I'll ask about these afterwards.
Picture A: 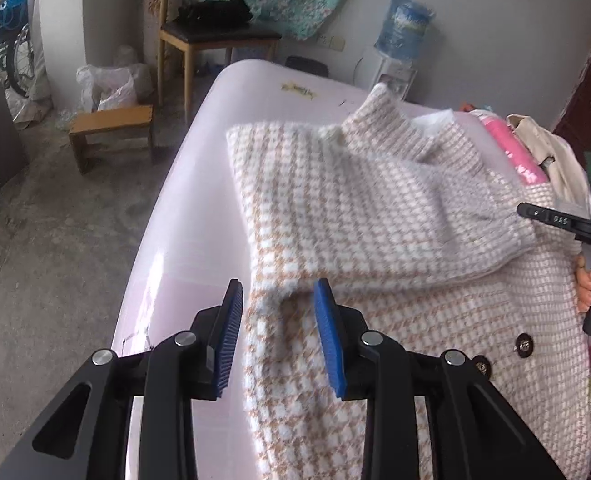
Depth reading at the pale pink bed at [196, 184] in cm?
around 24.9 cm
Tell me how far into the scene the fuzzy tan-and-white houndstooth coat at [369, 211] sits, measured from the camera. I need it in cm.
around 23.8 cm
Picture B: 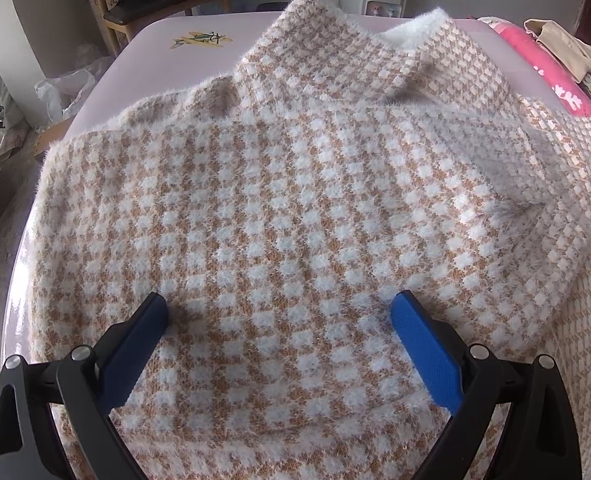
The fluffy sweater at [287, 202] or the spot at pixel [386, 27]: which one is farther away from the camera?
the spot at pixel [386, 27]
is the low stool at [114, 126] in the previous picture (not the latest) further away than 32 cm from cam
yes
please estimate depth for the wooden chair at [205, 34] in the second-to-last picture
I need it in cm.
around 73.2 cm
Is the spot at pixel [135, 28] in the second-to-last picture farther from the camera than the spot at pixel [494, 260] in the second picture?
yes
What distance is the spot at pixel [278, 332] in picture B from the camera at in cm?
around 10.6 cm
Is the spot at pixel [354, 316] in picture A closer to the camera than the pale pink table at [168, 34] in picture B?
yes
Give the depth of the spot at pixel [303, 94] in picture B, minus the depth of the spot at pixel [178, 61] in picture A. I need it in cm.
-104.8 cm
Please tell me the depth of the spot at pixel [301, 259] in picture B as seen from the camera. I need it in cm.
around 11.9 cm
